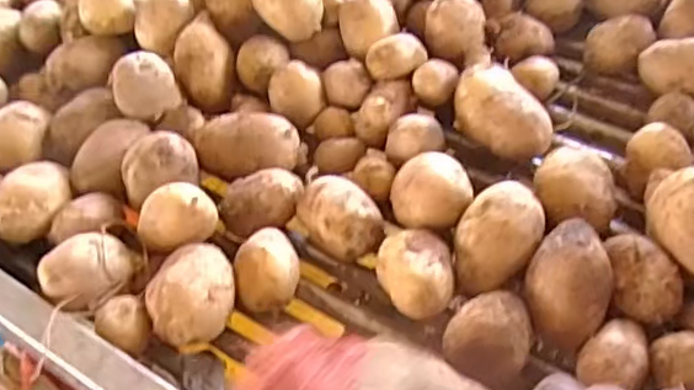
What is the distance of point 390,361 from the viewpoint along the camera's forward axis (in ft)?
1.099

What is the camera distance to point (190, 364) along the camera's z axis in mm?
499

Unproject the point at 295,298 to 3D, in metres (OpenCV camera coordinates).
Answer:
(-0.036, 0.074, 0.522)

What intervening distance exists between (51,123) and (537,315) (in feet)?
1.379

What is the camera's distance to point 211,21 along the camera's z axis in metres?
0.642

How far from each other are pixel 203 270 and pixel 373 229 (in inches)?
4.77

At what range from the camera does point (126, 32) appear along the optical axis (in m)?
0.662

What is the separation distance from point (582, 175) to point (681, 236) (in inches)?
3.17

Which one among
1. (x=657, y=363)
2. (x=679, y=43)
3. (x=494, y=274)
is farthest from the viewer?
(x=679, y=43)

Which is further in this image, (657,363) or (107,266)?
(107,266)

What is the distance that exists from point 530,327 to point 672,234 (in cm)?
10.8

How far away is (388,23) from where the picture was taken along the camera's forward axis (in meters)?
0.624

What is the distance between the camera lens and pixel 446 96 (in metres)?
0.583

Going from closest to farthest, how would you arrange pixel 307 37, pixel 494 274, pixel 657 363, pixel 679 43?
1. pixel 657 363
2. pixel 494 274
3. pixel 679 43
4. pixel 307 37

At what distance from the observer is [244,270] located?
50.0 centimetres

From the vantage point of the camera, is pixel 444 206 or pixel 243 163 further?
pixel 243 163

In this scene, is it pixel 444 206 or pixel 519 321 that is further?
pixel 444 206

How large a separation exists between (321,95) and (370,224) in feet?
0.462

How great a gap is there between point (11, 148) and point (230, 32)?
0.675 feet

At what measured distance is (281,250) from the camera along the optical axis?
1.656 feet

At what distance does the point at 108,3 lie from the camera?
0.644 m

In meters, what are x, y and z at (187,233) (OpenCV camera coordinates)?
(-0.112, 0.027, 0.514)

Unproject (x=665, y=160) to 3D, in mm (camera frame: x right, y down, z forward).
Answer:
(228, -25, 512)
